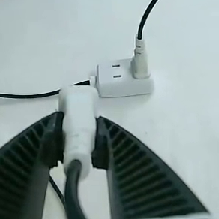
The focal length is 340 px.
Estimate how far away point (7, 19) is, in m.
0.399
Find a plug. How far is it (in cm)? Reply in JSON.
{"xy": [76, 101], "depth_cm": 13.8}
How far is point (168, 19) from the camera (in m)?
0.347
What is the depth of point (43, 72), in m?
0.337
